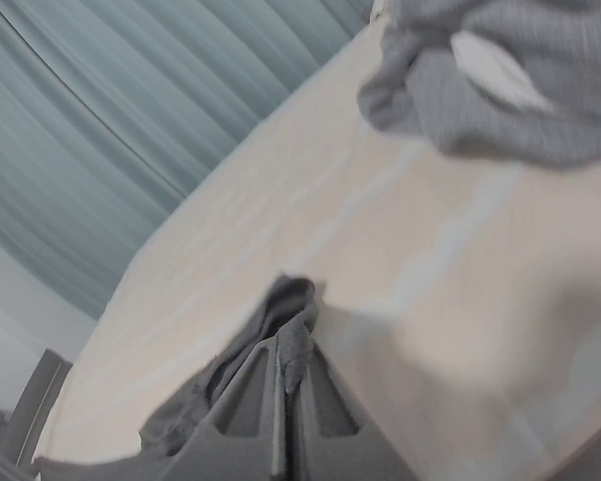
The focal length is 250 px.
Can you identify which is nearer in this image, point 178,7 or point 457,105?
point 457,105

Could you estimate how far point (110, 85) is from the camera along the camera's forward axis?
2.956ft

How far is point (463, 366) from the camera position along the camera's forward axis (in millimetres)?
76

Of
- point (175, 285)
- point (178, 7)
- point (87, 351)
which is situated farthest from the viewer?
point (178, 7)

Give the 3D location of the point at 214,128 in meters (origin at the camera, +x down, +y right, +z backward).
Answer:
(-0.549, -0.424, -1.125)

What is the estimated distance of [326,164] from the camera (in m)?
0.244

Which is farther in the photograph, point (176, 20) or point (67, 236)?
point (67, 236)

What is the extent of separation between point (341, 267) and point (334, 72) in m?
0.586

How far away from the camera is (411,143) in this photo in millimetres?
166

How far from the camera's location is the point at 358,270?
0.137 m

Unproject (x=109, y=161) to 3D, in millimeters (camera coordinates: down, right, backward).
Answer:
(-415, -1051, -1116)

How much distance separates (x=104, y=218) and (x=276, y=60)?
1.369 metres

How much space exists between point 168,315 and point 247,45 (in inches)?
46.39

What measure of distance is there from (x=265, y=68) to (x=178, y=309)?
114.1cm

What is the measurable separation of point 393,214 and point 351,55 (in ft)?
2.037

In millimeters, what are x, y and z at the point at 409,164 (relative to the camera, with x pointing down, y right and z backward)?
(-49, 73, -156)

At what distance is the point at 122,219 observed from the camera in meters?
1.325

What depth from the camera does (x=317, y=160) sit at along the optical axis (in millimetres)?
267

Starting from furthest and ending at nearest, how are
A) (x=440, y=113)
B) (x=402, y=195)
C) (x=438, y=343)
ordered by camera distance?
(x=402, y=195) → (x=440, y=113) → (x=438, y=343)

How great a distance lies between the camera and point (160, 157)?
1158mm

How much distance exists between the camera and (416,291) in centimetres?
10.6

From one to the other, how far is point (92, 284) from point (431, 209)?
7.448ft

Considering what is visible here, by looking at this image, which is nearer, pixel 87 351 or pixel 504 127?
pixel 504 127
